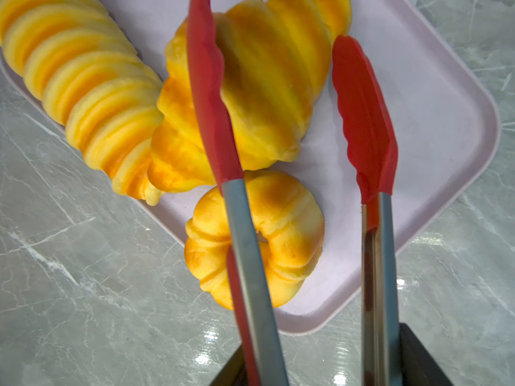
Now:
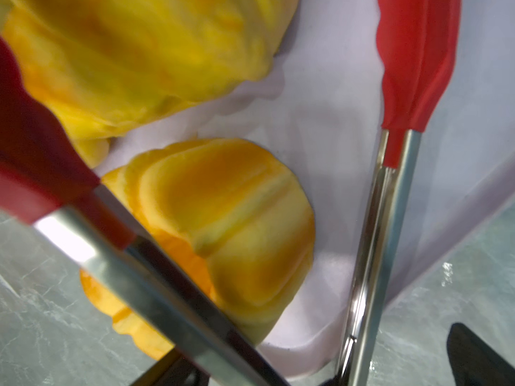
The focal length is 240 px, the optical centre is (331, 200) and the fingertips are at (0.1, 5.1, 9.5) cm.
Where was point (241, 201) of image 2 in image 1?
[291, 208]
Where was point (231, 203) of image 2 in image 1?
[287, 208]
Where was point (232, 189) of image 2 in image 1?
[287, 200]
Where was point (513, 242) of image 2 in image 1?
[443, 239]
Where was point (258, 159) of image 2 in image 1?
[295, 185]
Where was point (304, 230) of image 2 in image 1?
[320, 229]
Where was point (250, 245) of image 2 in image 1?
[296, 232]
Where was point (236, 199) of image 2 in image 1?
[289, 206]
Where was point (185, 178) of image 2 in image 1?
[266, 192]
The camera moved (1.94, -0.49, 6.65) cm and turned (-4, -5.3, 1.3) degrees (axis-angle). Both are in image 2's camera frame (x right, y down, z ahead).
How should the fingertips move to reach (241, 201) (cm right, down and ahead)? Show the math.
Same point in image 1: (291, 208)
Lens distortion: small
Corrected for the turn = (291, 208) rotated by (4, 5.3, -1.3) degrees = (314, 192)
Shift in x = 314 − 241 = 73 px
Pixels from centre = 314 − 331 = -17 px
Depth = (focal length × move right − pixels from centre × move ahead) / shift = (240 × 1.94 − (-17) × 6.65) / 73 = (465.6 − (-113.05)) / 73 = 578.65 / 73 = 7.9 cm
Right of the camera = (x − centre x) × depth / focal length = (241 − 331) × 7.9 / 240 = -3.0 cm
Down from the camera = (y − centre y) × depth / focal length = (201 − 200) × 7.9 / 240 = 0.0 cm
From the fingertips = (right, down, depth) − fingertips = (-3.0, 0.0, 7.9) − (0.1, 5.1, 9.5) = (-3.1, -5.1, -1.6) cm
Between the fingers? no
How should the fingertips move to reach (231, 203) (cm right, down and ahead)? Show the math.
Same point in image 1: (287, 208)
Lens distortion: small
Corrected for the turn = (287, 208) rotated by (4, 5.3, -1.3) degrees = (310, 192)
Shift in x = 310 − 231 = 79 px
Pixels from centre = 310 − 331 = -21 px
Depth = (focal length × move right − pixels from centre × move ahead) / shift = (240 × 1.94 − (-21) × 6.65) / 79 = (465.6 − (-139.65)) / 79 = 605.25 / 79 = 7.7 cm
Right of the camera = (x − centre x) × depth / focal length = (231 − 331) × 7.7 / 240 = -3.2 cm
Down from the camera = (y − centre y) × depth / focal length = (203 − 200) × 7.7 / 240 = 0.1 cm
From the fingertips = (right, down, depth) − fingertips = (-3.2, 0.1, 7.7) − (0.1, 5.1, 9.5) = (-3.3, -5.0, -1.8) cm
Between the fingers? no
